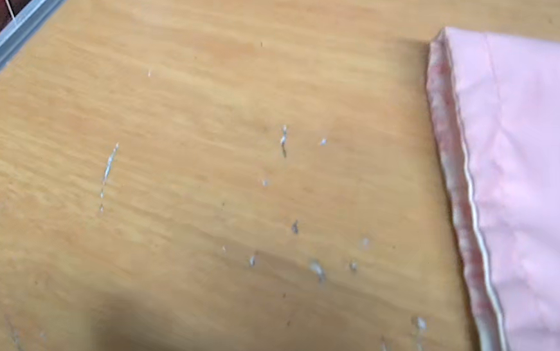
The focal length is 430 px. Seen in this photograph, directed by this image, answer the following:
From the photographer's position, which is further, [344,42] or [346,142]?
[344,42]

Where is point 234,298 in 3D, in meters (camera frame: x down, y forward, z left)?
(0.043, 0.168, 0.019)

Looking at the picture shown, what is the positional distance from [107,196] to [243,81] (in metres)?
0.095

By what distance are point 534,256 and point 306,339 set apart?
89 mm

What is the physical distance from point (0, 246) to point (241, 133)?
4.76 inches

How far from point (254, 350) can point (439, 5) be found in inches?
8.77

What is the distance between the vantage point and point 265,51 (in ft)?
0.821

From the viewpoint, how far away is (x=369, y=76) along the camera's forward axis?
0.802 feet

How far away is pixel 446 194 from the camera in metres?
0.204

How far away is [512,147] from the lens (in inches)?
8.26

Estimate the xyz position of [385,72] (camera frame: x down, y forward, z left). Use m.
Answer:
(-0.051, 0.247, -0.052)

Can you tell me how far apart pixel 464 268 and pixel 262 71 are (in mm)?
127

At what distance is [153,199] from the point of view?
7.38 inches

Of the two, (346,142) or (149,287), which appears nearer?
(149,287)

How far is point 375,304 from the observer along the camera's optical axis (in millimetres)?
174

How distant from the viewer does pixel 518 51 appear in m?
0.227

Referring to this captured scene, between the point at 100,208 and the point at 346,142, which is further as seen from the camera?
the point at 346,142

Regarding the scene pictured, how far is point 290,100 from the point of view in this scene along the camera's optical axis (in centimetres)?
22.9

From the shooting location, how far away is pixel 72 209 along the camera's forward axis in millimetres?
180

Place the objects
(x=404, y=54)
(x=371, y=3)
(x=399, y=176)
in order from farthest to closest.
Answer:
(x=371, y=3)
(x=404, y=54)
(x=399, y=176)

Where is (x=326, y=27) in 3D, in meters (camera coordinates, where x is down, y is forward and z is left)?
(-0.082, 0.266, -0.025)

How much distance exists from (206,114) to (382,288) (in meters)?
0.108

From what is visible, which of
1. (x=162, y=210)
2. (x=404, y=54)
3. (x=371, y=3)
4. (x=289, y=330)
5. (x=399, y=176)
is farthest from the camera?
(x=371, y=3)
